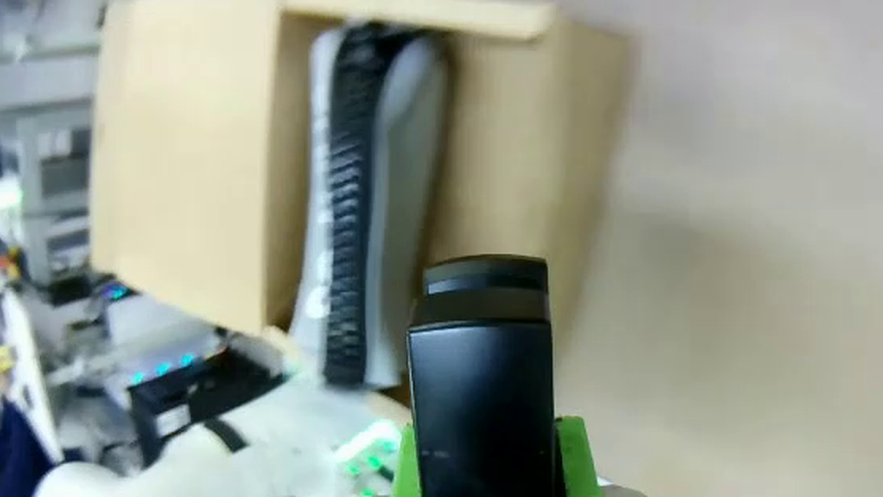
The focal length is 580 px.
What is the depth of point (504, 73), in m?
0.327
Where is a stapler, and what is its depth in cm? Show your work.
Position in the image: (480, 450)
Endpoints: (418, 462), (553, 457)
Apparent size = √((553 - 418)² + (462 - 457)²) = 135 px
Actual size ≈ 2.7 cm
Distance = focal length · actual size / apparent size = 580 · 2.7 / 135 = 11.6 cm
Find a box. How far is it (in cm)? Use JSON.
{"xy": [192, 162], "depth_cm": 36.7}
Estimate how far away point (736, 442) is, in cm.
30.8
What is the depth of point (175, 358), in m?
1.963
